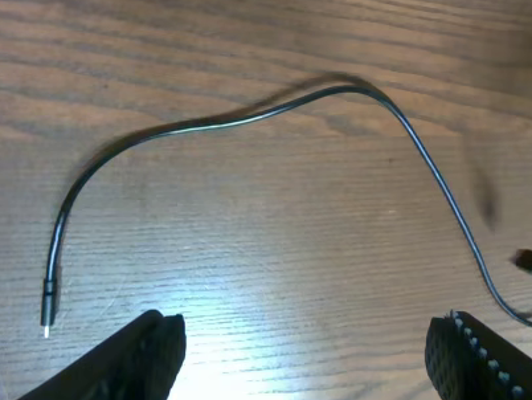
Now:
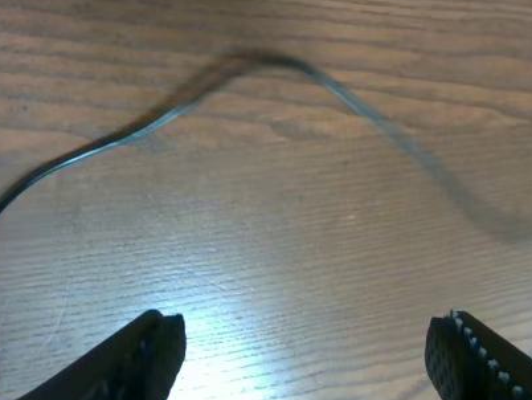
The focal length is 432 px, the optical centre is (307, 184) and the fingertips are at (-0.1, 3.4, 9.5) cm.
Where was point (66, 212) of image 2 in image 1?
[134, 186]
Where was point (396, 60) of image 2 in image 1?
[445, 65]
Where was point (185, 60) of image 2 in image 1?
[252, 51]
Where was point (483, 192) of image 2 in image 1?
[516, 198]
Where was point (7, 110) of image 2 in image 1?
[90, 87]
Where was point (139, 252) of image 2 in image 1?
[197, 229]
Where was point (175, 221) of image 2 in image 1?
[231, 203]
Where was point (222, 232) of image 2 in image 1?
[273, 216]
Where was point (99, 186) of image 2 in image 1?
[165, 164]
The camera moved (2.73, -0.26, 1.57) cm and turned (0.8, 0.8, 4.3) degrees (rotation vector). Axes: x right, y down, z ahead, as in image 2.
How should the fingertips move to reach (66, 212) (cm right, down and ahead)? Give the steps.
In image 1: (134, 186)
Lens distortion: small
Without the rotation = (134, 186) rotated by (-0.8, -0.8, -4.3) degrees = (128, 205)
Disparity in x = 128 - 66 = 62 px
Pixels from centre = 128 - 307 = -179 px
Depth = (focal length * move right - pixels from centre * move ahead) / disparity = (432 * 2.73 - (-179) * 1.57) / 62 = (1179.36 - (-281.03)) / 62 = 1460.39 / 62 = 23.6 cm
Right of the camera: about -13.4 cm
Down from the camera: about 1.5 cm
Offset = (right, down, depth) - fingertips = (-13.4, 1.5, 23.6) - (-0.1, 3.4, 9.5) = (-13.3, -1.9, 14.1) cm
Would closing now pinch that exact spot? no
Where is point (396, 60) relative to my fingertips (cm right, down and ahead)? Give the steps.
In image 1: (445, 65)
Lens distortion: small
Without the rotation = (445, 65) rotated by (-0.8, -0.8, -4.3) degrees = (429, 62)
Disparity in x = 429 - 396 = 33 px
Pixels from centre = 429 - 307 = 122 px
Depth = (focal length * move right - pixels from centre * move ahead) / disparity = (432 * 2.73 - 122 * 1.57) / 33 = (1179.36 - 191.54) / 33 = 987.82 / 33 = 29.9 cm
Right of the camera = (x - centre x) * depth / focal length = (396 - 307) * 29.9 / 432 = 6.2 cm
Down from the camera = (y - centre y) * depth / focal length = (60 - 184) * 29.9 / 432 = -8.6 cm
Offset = (right, down, depth) - fingertips = (6.2, -8.6, 29.9) - (-0.1, 3.4, 9.5) = (6.3, -12.0, 20.4) cm
Would closing now pinch that exact spot? no
